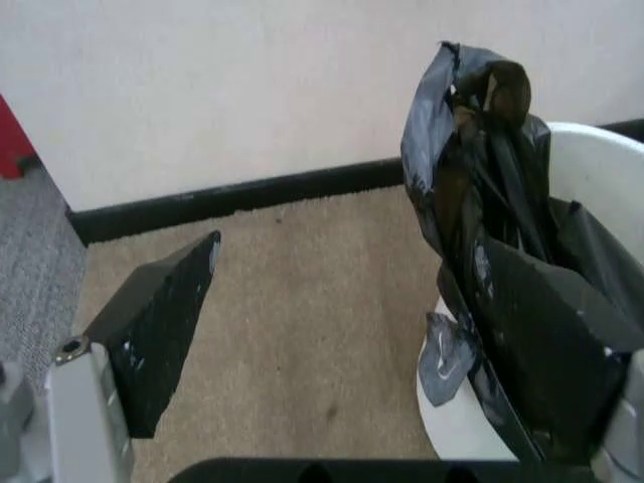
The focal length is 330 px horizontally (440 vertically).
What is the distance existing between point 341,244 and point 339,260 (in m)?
0.029

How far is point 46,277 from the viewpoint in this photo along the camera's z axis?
547 millimetres

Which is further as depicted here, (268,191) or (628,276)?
(268,191)

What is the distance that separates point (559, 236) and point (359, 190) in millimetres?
437

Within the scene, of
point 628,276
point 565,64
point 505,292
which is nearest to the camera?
point 505,292

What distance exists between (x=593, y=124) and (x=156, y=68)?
0.859m

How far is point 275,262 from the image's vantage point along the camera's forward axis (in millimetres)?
579

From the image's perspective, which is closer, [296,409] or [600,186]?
[600,186]

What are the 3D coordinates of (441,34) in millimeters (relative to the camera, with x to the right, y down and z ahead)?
(186, -242, 498)

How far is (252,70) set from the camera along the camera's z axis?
0.470 meters

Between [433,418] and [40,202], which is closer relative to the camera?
[433,418]

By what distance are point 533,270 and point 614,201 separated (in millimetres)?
371

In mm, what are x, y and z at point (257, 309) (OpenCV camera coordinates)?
(-104, 80, 534)

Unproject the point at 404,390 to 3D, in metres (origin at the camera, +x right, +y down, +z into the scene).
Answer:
(0.123, 0.161, 0.477)

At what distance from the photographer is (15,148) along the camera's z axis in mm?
612

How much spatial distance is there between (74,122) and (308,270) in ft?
1.262

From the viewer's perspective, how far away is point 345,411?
461 millimetres

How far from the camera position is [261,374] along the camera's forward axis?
0.482 meters

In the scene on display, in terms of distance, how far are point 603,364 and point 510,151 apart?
258 millimetres

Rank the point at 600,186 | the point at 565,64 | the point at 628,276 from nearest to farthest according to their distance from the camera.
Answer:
the point at 628,276, the point at 600,186, the point at 565,64

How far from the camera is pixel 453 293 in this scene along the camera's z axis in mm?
286

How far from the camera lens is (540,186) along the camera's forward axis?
0.904 ft

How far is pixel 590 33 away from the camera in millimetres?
555
